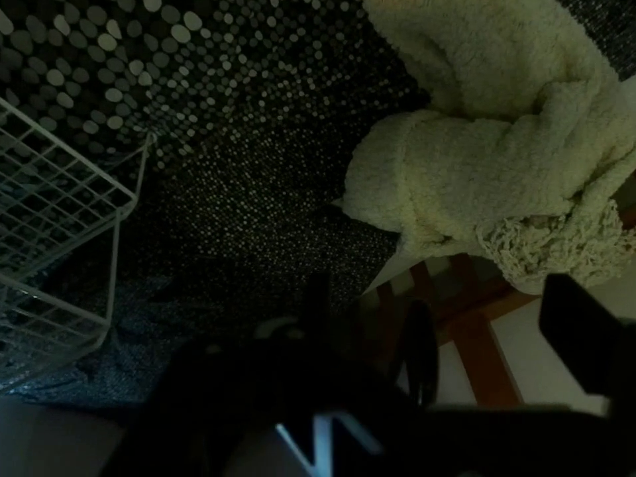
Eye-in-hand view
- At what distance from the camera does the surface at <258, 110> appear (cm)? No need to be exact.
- 71 centimeters
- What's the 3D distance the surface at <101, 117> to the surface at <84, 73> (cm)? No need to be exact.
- 7 centimeters
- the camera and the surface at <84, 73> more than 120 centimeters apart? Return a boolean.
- false
